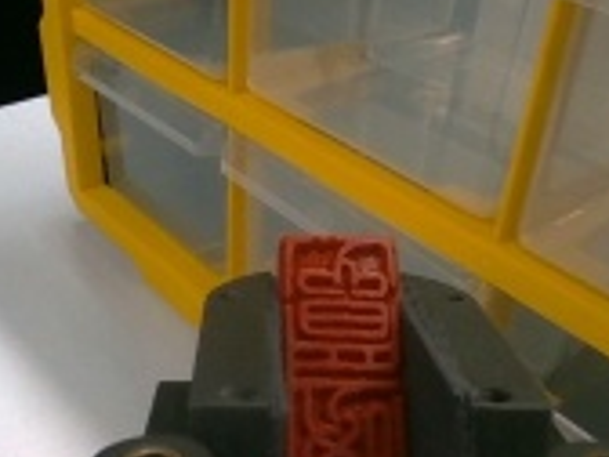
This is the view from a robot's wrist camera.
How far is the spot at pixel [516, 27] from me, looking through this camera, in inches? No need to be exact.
8 inches

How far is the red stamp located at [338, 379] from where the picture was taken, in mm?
98 millimeters

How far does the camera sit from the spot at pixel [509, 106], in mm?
207 millimeters

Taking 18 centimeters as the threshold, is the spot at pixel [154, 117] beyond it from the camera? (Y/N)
Y

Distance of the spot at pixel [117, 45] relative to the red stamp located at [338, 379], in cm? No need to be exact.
28 centimeters

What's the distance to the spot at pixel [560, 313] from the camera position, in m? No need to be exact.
0.21 meters

